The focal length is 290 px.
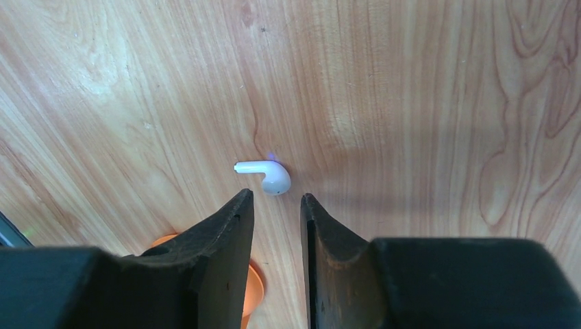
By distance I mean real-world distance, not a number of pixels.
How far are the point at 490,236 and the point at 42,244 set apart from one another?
35.2cm

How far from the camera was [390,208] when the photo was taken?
15.7 centimetres

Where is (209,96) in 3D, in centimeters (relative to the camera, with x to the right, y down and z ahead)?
(-3.8, -3.2, 14.4)

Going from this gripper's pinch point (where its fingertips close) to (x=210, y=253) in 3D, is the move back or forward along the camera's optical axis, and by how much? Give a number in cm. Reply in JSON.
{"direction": "back", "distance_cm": 7.5}

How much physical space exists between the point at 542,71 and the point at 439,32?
41 mm

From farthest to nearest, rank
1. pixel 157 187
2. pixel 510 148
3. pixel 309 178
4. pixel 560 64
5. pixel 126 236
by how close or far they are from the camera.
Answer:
1. pixel 126 236
2. pixel 157 187
3. pixel 309 178
4. pixel 510 148
5. pixel 560 64

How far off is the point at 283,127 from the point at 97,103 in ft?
0.347

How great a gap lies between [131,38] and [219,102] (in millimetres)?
49

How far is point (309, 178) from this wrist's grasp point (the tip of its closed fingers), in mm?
22

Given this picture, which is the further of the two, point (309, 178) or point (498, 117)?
point (309, 178)

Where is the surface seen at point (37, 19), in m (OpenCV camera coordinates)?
(-0.120, -0.069, 0.140)

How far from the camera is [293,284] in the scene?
216 millimetres

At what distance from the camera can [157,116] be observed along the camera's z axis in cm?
15.7

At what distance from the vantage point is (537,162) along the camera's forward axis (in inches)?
4.98

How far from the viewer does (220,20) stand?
4.81 inches

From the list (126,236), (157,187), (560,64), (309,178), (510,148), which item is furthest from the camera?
(126,236)

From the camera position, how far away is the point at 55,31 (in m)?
0.142

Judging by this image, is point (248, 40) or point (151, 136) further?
point (151, 136)

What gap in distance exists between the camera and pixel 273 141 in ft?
0.492

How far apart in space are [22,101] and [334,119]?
7.20 inches

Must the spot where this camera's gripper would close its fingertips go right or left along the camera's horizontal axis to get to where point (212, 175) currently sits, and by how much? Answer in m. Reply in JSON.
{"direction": "left", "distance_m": 0.038}

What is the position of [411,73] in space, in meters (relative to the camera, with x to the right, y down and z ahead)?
(0.050, -0.036, 0.118)

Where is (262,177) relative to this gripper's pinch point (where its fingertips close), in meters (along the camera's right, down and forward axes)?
(-0.008, -0.010, 0.016)

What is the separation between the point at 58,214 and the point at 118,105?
13.8cm

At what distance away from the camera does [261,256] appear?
205 mm

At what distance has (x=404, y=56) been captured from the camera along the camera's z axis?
0.376 feet

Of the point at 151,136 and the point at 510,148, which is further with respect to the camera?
the point at 151,136
